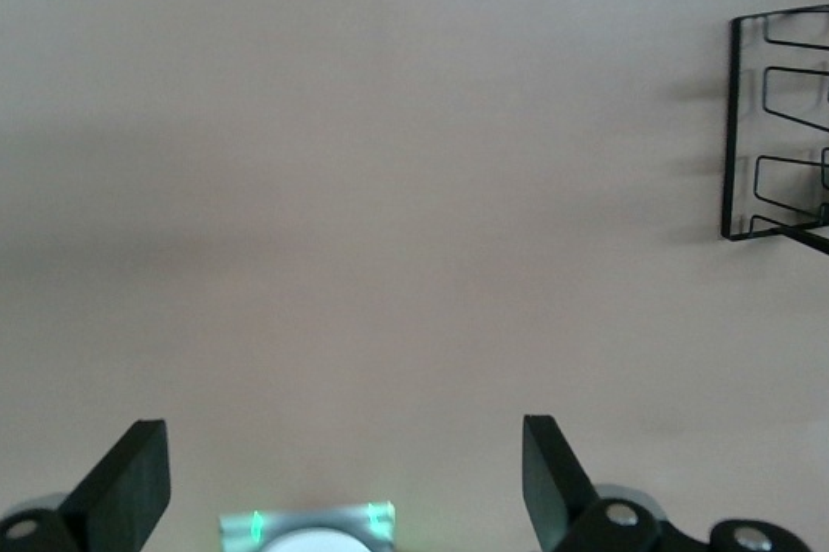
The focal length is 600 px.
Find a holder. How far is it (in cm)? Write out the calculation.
Position in the image: (801, 124)
Edge pixels: (798, 8), (798, 241)
Size in the image = 241 - 8 = 233 px
True size ~ 22.5 cm
Distance from the camera = focal length * true size / size in the image = 600 * 22.5 / 233 = 57.9 cm
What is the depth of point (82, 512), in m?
0.11
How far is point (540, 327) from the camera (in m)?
0.63
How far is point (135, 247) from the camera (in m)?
0.56
